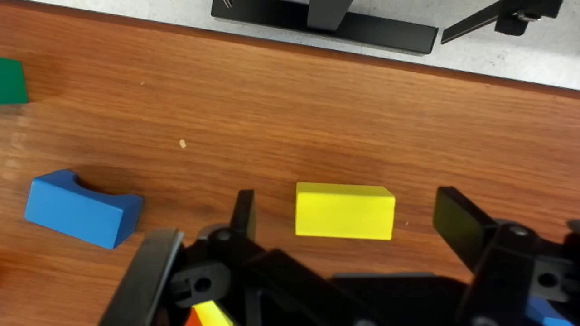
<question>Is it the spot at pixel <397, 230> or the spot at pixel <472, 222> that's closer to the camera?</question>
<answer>spot at pixel <472, 222></answer>
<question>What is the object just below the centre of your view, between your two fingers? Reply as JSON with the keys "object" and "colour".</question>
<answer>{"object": "rectangular block", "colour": "yellow"}</answer>
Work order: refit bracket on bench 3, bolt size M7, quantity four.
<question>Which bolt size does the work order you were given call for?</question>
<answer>The work order calls for bolt size M7.</answer>
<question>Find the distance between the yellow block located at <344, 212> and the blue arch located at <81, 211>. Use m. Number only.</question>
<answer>0.171</answer>
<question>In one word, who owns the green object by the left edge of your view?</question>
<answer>Unknown</answer>
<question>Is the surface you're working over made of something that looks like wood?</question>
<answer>Yes, the surface below me has a brown wood grain.</answer>
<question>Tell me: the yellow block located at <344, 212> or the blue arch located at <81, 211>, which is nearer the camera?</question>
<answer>yellow block</answer>
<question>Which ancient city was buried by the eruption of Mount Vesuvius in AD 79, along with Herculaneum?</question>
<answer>Pompeii</answer>
